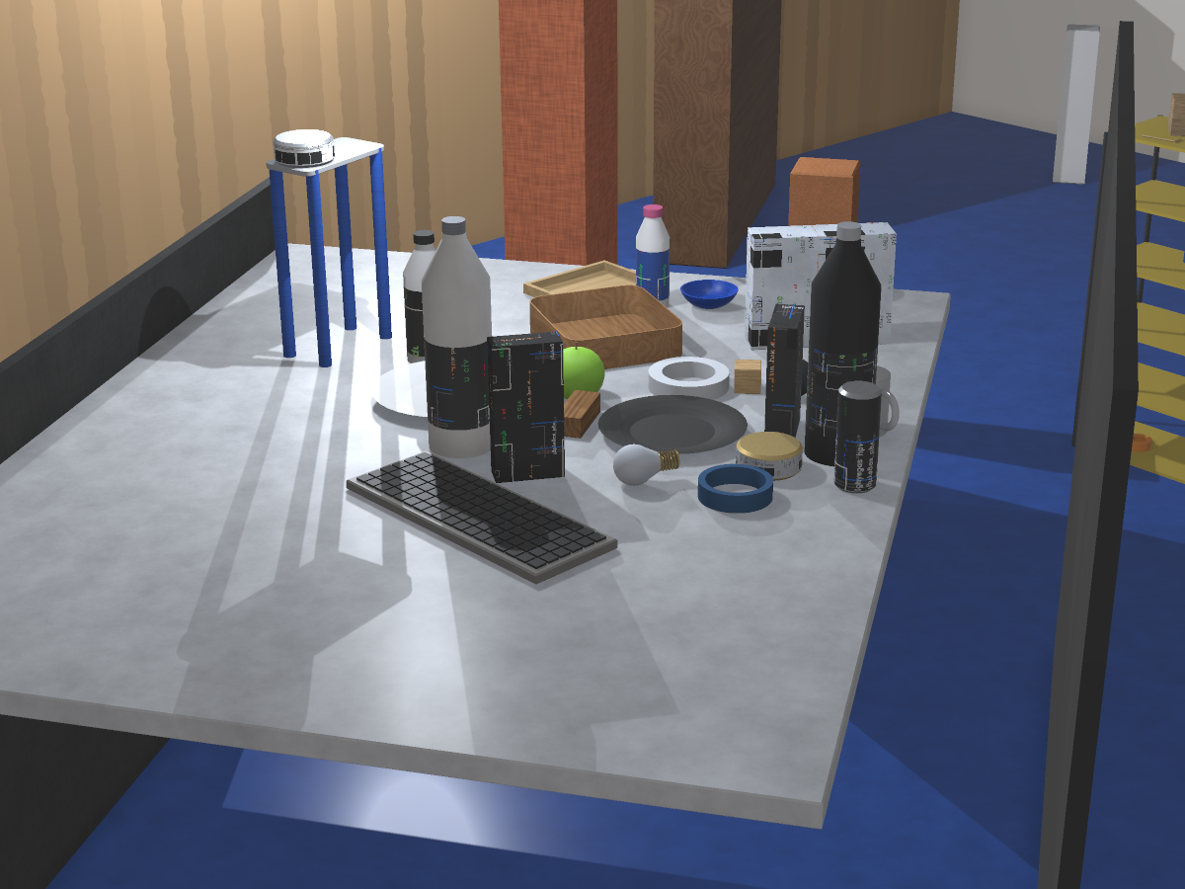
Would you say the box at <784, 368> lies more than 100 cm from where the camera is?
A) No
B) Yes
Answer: B) Yes
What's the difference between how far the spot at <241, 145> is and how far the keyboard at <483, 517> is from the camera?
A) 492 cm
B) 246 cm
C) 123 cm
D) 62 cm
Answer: B) 246 cm
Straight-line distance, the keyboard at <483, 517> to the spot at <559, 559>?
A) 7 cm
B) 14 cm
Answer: B) 14 cm
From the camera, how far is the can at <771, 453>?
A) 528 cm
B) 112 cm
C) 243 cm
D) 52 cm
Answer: C) 243 cm
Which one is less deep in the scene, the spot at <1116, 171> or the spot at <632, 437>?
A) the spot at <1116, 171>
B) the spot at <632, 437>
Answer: A) the spot at <1116, 171>
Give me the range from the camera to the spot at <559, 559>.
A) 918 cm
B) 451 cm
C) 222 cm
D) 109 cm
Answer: C) 222 cm
